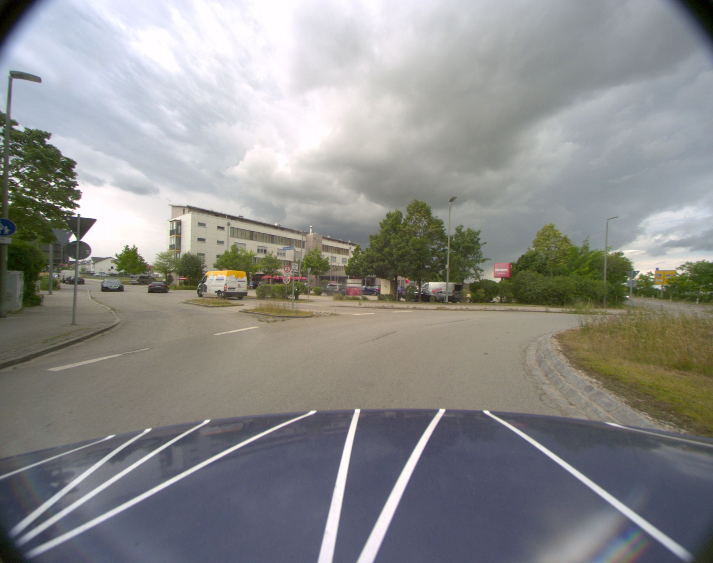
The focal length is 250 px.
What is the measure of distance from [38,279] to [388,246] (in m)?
20.1

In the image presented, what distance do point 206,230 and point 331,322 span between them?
46.9m

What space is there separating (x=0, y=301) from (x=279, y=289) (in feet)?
45.1

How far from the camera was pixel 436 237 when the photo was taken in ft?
69.6

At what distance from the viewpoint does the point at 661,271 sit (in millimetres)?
62903

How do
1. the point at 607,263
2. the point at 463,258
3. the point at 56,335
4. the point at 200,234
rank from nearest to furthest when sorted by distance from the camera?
1. the point at 56,335
2. the point at 463,258
3. the point at 607,263
4. the point at 200,234

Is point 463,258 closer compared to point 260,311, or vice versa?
point 260,311

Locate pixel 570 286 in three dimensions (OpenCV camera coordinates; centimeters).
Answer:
(1714, 21, 2014)

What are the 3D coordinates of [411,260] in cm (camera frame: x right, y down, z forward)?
(402, -182, 1894)

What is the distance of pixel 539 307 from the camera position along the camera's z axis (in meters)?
20.3

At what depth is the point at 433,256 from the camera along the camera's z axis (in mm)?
20985

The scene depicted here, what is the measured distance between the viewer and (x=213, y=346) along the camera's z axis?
21.1ft

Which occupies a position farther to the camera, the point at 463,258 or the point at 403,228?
the point at 463,258

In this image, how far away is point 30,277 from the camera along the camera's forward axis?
1174cm

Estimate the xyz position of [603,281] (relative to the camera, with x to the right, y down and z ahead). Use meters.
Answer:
(22.36, -0.24, 22.79)

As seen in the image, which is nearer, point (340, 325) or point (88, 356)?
point (88, 356)

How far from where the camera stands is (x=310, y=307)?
17800 mm

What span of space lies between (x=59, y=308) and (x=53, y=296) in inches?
400

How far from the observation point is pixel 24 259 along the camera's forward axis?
37.0ft

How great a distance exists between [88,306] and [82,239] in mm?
8940

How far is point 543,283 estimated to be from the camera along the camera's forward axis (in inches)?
849

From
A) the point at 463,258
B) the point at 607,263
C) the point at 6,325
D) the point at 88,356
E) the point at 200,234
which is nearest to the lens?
the point at 88,356

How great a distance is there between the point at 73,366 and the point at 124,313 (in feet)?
30.9
